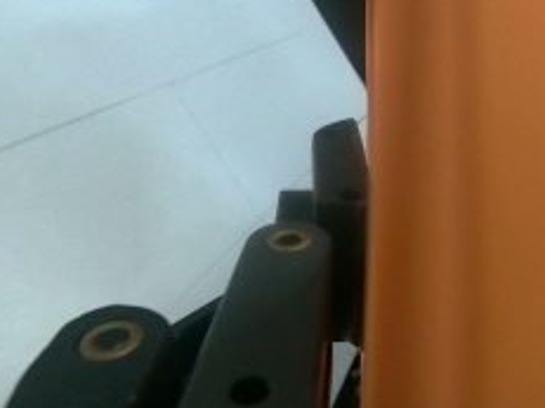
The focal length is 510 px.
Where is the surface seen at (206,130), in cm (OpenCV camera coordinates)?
(-3.7, -4.2, 30.2)

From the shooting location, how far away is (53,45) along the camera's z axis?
0.808 ft

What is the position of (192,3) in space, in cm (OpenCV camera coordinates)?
(-5.1, -12.9, 34.0)

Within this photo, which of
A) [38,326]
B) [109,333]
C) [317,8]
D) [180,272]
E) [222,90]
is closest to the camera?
[109,333]

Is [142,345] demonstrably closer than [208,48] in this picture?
Yes

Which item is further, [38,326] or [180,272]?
[180,272]

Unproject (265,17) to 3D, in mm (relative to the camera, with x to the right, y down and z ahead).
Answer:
(-4, -145, 403)

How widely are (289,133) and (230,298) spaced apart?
1.000ft

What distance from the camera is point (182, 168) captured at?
0.277 meters

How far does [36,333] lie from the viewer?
19.2 centimetres

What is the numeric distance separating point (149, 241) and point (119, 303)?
34mm

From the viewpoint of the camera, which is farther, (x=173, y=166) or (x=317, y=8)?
(x=317, y=8)

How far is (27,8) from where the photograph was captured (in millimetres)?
244

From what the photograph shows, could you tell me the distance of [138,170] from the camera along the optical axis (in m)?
0.254

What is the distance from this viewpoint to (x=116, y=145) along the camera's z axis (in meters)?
0.250

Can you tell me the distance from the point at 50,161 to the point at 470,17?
20.2cm

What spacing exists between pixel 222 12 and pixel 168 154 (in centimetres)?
14.0

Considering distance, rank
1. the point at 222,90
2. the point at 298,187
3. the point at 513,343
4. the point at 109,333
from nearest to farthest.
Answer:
the point at 513,343, the point at 109,333, the point at 222,90, the point at 298,187

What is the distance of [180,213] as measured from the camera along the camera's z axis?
0.863 ft

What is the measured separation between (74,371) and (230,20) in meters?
0.338

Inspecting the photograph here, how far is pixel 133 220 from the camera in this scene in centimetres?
24.1

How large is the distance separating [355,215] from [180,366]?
0.038 m

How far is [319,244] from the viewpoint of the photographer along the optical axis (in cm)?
8.1
